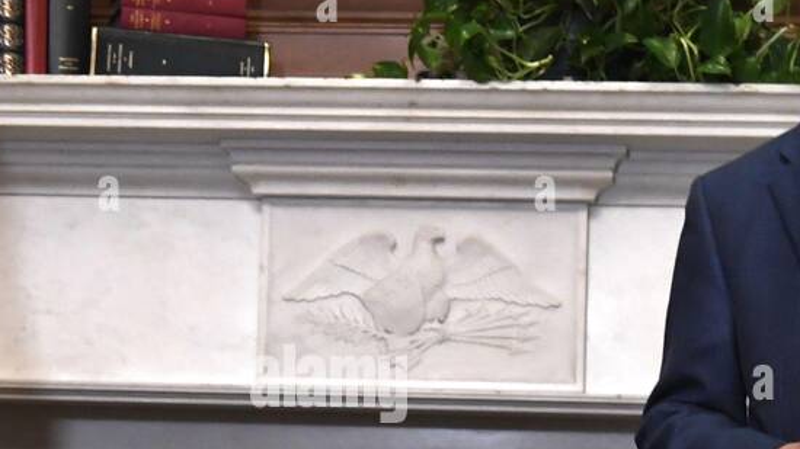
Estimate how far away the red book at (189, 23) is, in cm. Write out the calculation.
Endpoints: (114, 18), (247, 29)
Actual size ≈ 22.7 cm
Apparent size = √((247 − 114)² + (29 − 18)²) = 133 px
Focal length ≈ 1930 px
Distance = focal length × actual size ÷ apparent size = 1930 × 22.7 ÷ 133 = 329.4 cm
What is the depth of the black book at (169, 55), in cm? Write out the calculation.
Endpoints: (91, 50), (270, 55)
Actual size ≈ 29.8 cm
Apparent size = √((270 − 91)² + (55 − 50)²) = 179 px
Distance = focal length × actual size ÷ apparent size = 1930 × 29.8 ÷ 179 = 321.3 cm
